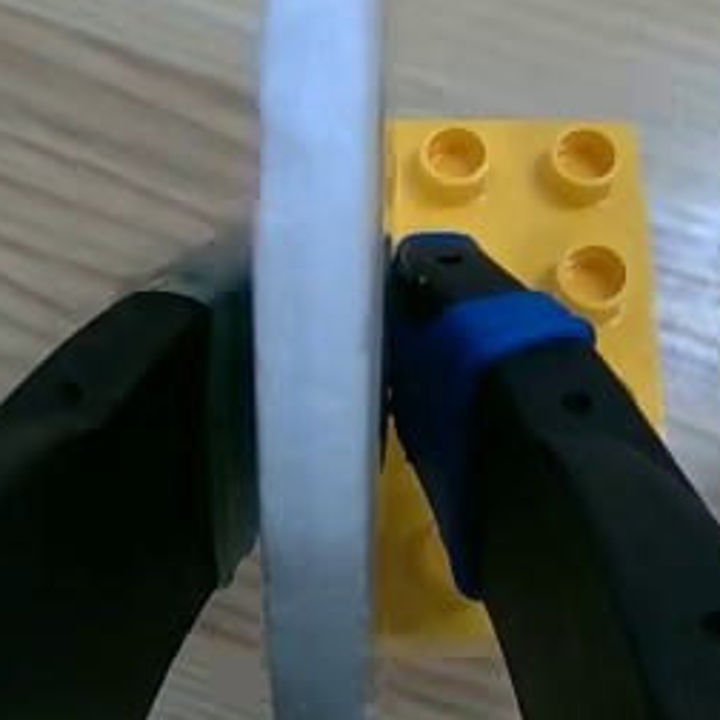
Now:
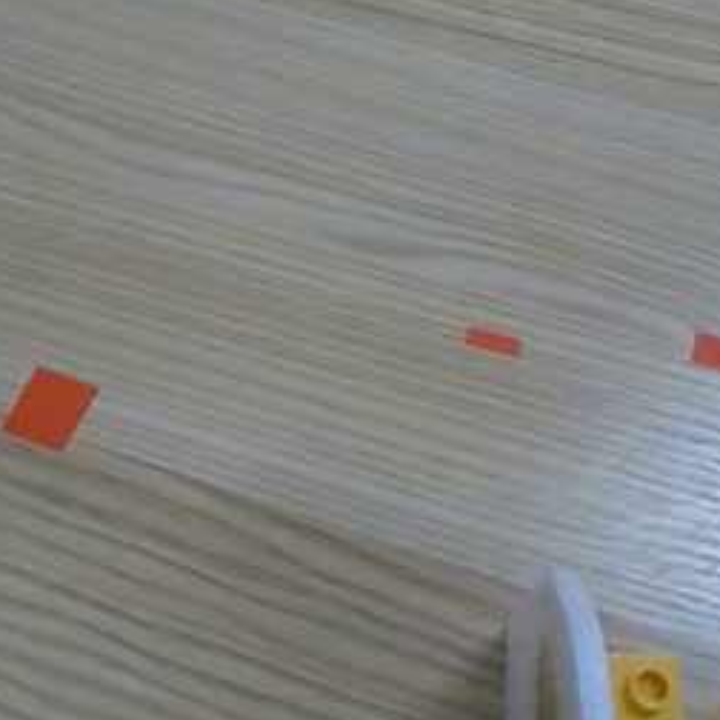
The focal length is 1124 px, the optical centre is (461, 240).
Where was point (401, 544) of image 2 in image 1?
hidden
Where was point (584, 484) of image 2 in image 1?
[708, 67]
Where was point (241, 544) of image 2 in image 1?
[178, 135]
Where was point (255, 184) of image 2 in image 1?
out of view
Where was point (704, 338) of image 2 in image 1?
out of view
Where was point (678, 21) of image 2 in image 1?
out of view
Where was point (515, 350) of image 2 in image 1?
out of view
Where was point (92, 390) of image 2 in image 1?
out of view
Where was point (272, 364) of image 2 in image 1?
out of view
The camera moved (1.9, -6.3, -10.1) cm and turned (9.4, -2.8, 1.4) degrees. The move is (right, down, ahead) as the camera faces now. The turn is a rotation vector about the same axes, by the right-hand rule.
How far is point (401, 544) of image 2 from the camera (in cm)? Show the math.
In image 1: hidden, so can't triangulate
Depth: about 28.5 cm
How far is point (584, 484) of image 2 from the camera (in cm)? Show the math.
In image 1: (708, 67)
Lens distortion: small
Corrected for the turn = (708, 67) rotated by (-9.4, 2.8, -1.4) degrees = (761, 245)
Disparity in y = 245 - 484 = -239 px
Pixels from centre = 245 - 240 = 5 px
Depth = (focal length * move down - pixels from centre * move ahead) / disparity = (1124 * (-6.3) - 5 * (-10.1)) / (-239) = (-7081.2 - (-50.5)) / (-239) = -7030.7 / (-239) = 29.4 cm
